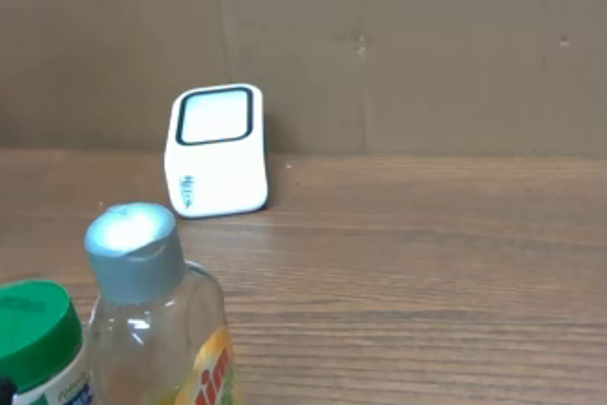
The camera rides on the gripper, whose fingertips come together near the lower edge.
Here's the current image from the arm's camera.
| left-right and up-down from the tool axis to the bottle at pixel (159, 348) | left 6.0 centimeters and down 7.0 centimeters |
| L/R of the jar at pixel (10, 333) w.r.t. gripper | left |
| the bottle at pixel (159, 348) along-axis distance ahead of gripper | 9.6 centimeters |
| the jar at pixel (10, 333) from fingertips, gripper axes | left 15.6 centimeters, down 11.6 centimeters and forward 16.0 centimeters |
